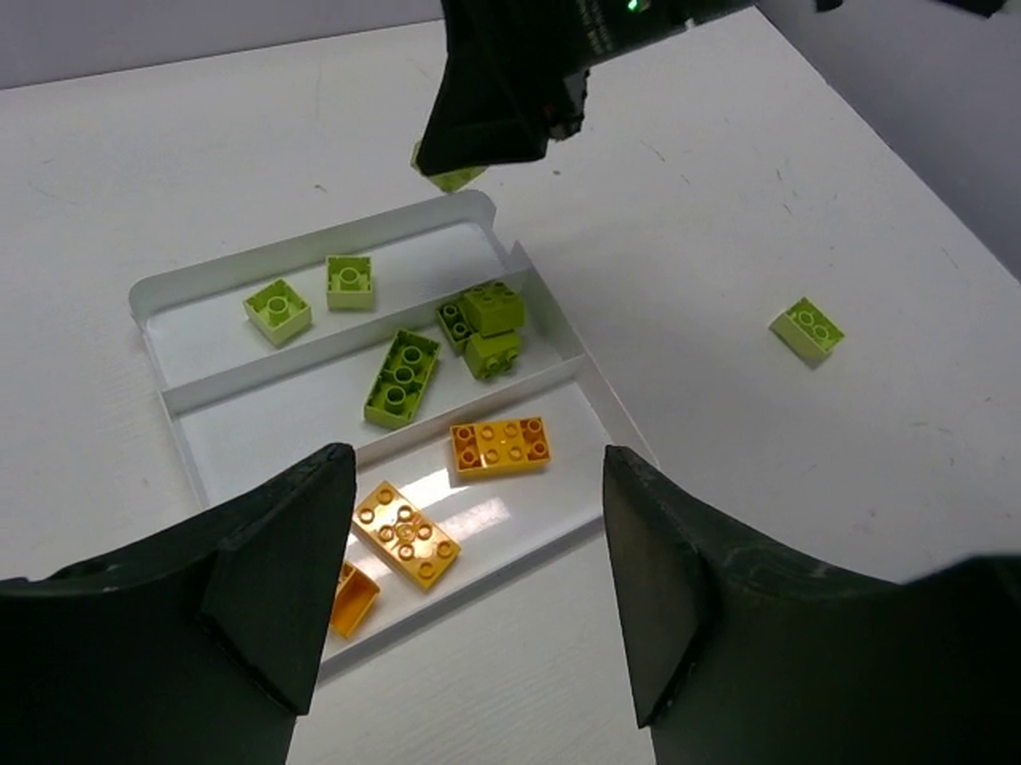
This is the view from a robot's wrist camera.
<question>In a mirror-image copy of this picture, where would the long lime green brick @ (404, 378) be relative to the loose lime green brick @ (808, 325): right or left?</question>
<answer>right</answer>
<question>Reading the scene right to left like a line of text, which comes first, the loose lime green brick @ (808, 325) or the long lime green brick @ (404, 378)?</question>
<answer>the loose lime green brick</answer>
